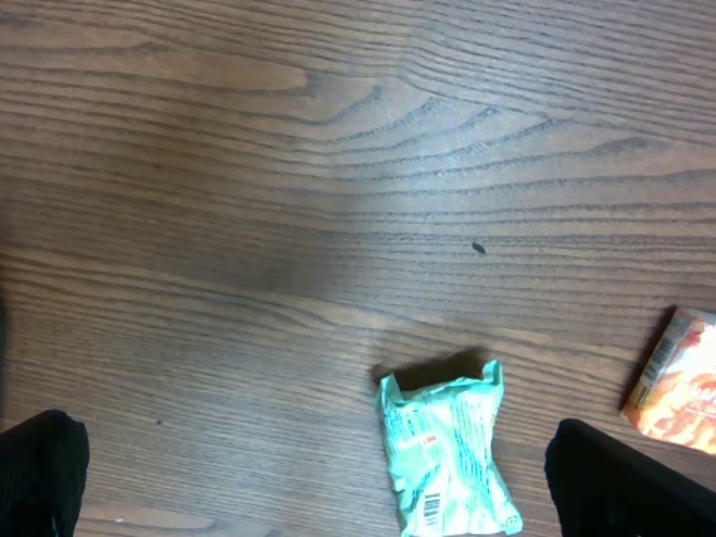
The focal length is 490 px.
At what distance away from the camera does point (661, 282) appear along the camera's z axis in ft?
0.969

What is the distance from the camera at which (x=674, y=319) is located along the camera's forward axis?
0.990 ft

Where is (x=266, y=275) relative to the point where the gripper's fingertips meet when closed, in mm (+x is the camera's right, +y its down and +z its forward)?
(-43, -30, 180)

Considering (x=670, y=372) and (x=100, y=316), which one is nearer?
(x=100, y=316)

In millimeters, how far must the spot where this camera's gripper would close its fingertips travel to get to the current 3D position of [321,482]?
240

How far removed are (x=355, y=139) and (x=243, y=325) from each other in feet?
0.406

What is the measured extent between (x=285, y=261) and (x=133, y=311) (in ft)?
0.311

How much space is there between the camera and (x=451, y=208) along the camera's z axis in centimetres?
27.4

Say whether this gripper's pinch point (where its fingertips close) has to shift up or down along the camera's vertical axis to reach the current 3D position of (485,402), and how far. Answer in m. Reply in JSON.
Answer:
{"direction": "down", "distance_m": 0.039}

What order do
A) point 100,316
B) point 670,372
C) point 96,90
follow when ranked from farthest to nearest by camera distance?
1. point 670,372
2. point 100,316
3. point 96,90

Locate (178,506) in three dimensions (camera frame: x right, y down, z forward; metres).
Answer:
(-0.118, 0.157, 0.307)

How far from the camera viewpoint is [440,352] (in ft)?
0.967

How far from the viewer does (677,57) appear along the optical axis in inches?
10.46

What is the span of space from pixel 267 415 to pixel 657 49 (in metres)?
0.294

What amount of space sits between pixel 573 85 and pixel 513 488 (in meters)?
0.246

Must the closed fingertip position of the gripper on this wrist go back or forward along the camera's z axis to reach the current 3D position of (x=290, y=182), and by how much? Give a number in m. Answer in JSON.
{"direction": "forward", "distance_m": 0.169}

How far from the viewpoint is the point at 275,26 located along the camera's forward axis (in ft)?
0.802

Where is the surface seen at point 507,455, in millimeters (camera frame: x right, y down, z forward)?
(94, 119, 315)

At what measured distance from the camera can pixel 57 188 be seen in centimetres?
25.3

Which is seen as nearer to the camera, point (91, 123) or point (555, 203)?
point (91, 123)

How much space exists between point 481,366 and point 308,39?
0.685ft

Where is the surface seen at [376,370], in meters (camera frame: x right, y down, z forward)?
(0.010, 0.062, 0.294)

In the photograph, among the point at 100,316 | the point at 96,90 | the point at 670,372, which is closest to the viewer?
the point at 96,90

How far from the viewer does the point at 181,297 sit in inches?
10.76

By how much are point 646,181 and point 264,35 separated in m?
0.221

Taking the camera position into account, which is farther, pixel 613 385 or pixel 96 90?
pixel 613 385

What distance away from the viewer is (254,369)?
28.8 centimetres
